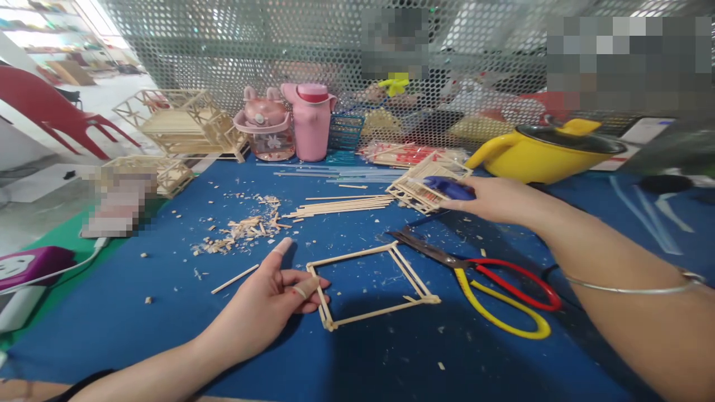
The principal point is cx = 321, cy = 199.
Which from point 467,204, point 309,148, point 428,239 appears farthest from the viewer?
point 309,148

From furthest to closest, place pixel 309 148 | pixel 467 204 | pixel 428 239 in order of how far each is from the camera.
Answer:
pixel 309 148, pixel 428 239, pixel 467 204

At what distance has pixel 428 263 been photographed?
26.1 cm

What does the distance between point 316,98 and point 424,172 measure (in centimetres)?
29.4

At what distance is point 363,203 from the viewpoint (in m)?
0.342

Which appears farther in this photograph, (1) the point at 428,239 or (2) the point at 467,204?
(1) the point at 428,239

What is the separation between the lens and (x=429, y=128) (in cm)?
52.9

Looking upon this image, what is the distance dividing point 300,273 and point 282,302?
0.050 m

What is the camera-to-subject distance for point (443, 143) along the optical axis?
0.561m

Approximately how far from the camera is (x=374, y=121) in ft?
1.685

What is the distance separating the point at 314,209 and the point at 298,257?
11.4 centimetres

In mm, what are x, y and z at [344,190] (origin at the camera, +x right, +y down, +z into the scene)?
(49, -25, 377)

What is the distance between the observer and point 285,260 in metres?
0.259

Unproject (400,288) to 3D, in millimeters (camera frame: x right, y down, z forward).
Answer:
(105, 156, 233)

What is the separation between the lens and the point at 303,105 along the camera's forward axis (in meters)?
0.334

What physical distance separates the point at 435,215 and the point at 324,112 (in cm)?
34.5

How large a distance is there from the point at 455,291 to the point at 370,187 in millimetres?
260

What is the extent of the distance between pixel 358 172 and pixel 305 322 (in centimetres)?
37.3

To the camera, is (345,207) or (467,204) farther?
(345,207)

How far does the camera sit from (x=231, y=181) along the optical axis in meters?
0.387

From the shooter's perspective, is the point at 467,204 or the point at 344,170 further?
the point at 344,170

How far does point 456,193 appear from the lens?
0.286 metres

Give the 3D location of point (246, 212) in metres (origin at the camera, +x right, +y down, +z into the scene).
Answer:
(-0.138, 0.033, 0.320)
